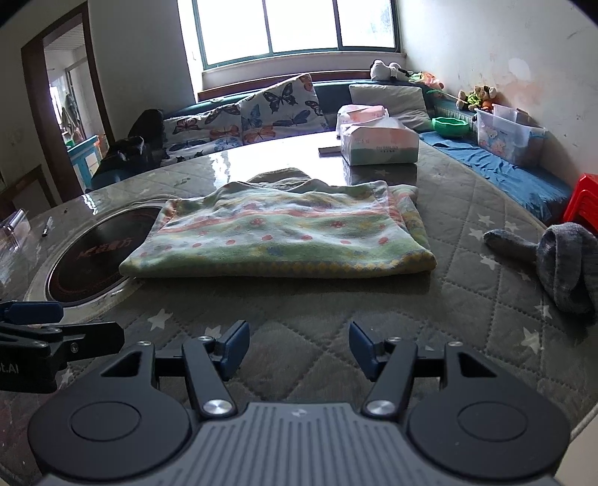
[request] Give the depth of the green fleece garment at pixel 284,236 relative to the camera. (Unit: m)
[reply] 0.25
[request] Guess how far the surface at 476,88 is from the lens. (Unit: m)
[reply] 1.39
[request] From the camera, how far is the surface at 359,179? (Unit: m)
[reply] 0.39
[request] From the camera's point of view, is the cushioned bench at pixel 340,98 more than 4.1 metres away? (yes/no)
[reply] No
